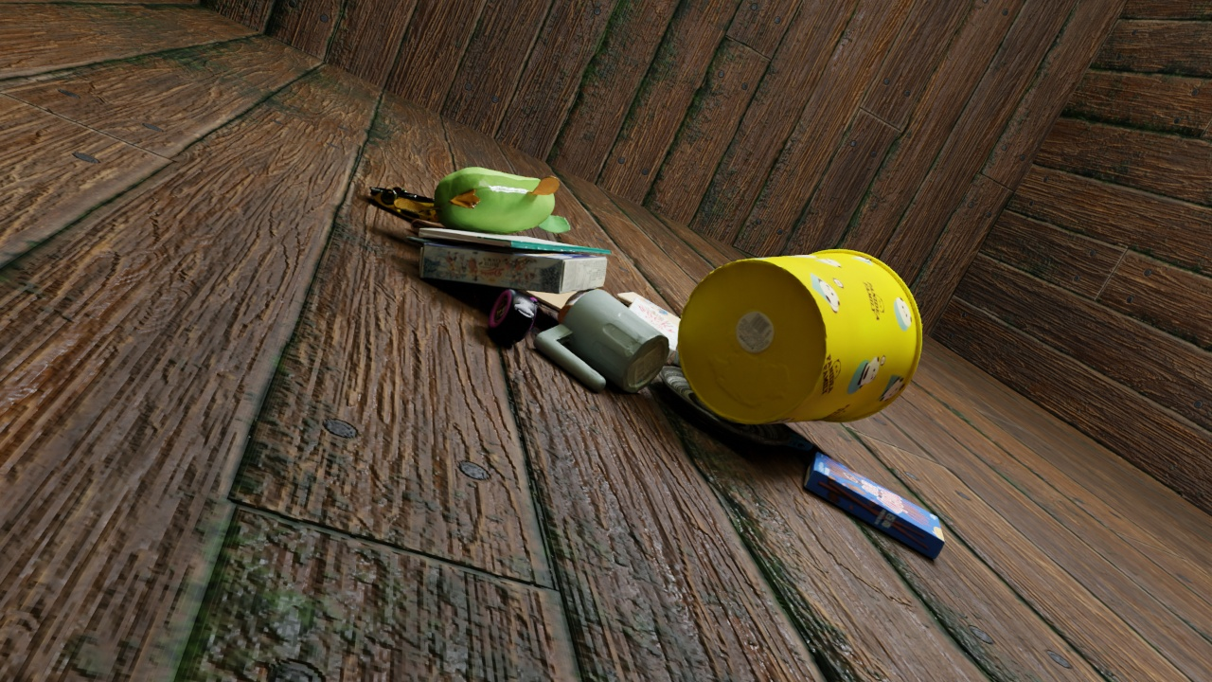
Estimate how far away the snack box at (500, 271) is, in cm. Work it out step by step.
Endpoints: (419, 261), (605, 277)
True span ~ 23.5 cm
Span in pixels = sqrt((605 - 419)**2 + (277 - 261)**2) = 187 px
Focal length ~ 870 px
Depth = focal length * true span / span in pixels = 870 * 23.5 / 187 = 109.3 cm
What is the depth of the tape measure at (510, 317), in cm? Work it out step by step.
Endpoints: (521, 292), (501, 346)
True span ~ 6.4 cm
Span in pixels = sqrt((521 - 501)**2 + (346 - 292)**2) = 58 px
Depth = focal length * true span / span in pixels = 870 * 6.4 / 58 = 96.0 cm
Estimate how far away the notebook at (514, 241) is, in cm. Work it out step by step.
Endpoints: (417, 233), (610, 252)
True span ~ 24.9 cm
Span in pixels = sqrt((610 - 417)**2 + (252 - 233)**2) = 194 px
Depth = focal length * true span / span in pixels = 870 * 24.9 / 194 = 111.7 cm
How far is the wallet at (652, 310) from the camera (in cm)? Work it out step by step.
Endpoints: (617, 294), (677, 328)
True span ~ 11.3 cm
Span in pixels = sqrt((677 - 617)**2 + (328 - 294)**2) = 69 px
Depth = focal length * true span / span in pixels = 870 * 11.3 / 69 = 142.5 cm
